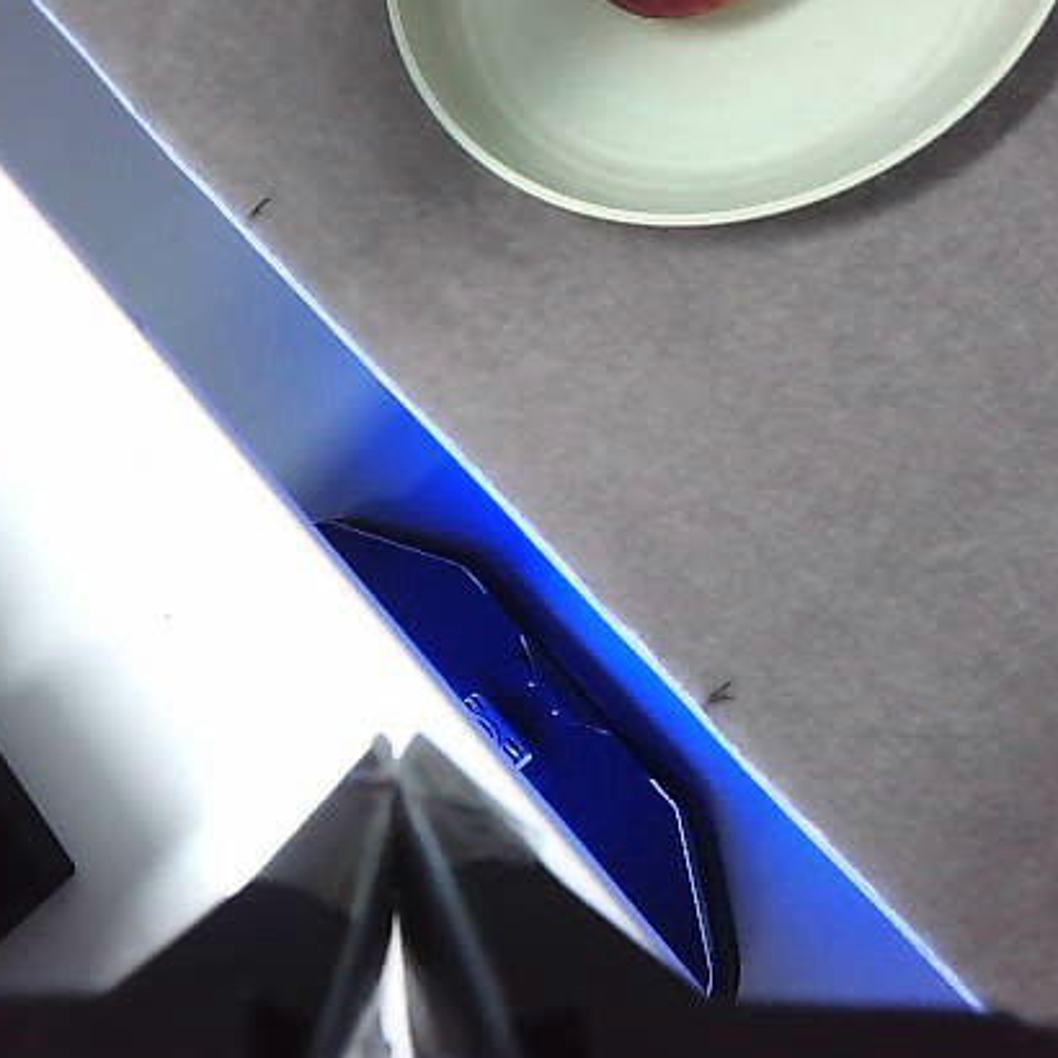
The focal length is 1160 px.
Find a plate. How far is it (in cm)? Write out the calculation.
Location: (767, 114)
Edges: (411, 81), (999, 81)
Apparent span = 999 - 411 = 588 px
Actual span: about 16.8 cm
Distance = focal length * actual span / apparent span = 1160 * 16.8 / 588 = 33.1 cm
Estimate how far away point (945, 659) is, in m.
0.31
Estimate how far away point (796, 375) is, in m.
0.34
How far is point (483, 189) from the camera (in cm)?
37.2
